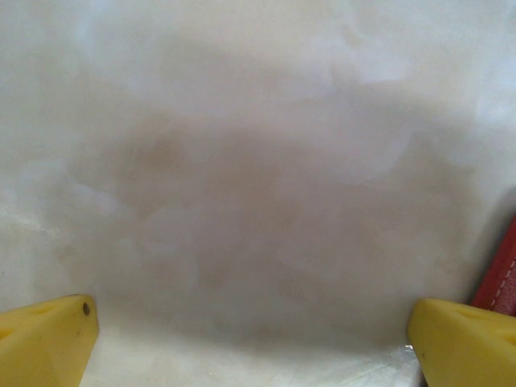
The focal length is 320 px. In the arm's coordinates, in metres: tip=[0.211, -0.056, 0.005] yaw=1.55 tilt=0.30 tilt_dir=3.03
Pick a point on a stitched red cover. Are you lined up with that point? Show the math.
Stitched red cover: at (495, 294)
Spot straight below the gripper: (255, 311)
Gap right in the picture ≈ 0.066 m
Gap up in the picture ≈ 0.008 m
Picture right, in the arm's axes = (cos(yaw), sin(yaw)) = (cos(1.55), sin(1.55)) = (0.021, 1.000)
Picture up, in the arm's axes = (-sin(yaw), cos(yaw)) = (-1.000, 0.021)
Move = gap right × picture right + gap up × picture up = 0.066 × (0.021, 1.000) + 0.008 × (-1.000, 0.021) = (-0.007, 0.066) m
Goal = tip + move = (0.211, -0.056) + (-0.007, 0.066) = (0.204, 0.010) m
Distance to move = √((-0.007)² + 0.066²) = 0.066 m
Lined up (within 0.02 m)? 0.066 ≥ 0.02, so no
